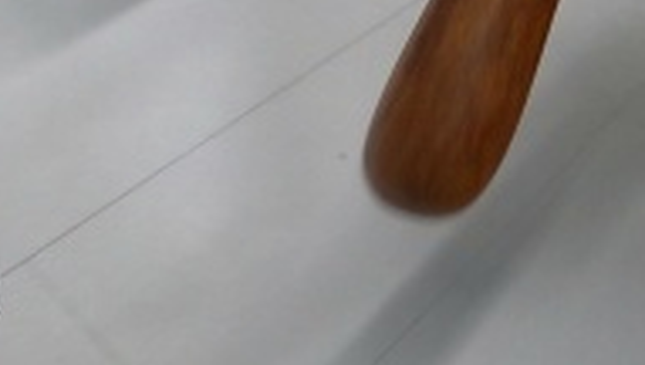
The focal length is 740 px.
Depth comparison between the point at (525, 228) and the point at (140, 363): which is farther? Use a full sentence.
From the camera's viewpoint, the farther of the point at (525, 228) and the point at (140, 363) is the point at (525, 228).
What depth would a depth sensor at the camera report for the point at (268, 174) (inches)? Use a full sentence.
From the look of it, the point at (268, 174) is 9.8 in from the camera.
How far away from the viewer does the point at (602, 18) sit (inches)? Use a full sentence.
The point at (602, 18) appears at a camera distance of 13.3 in.
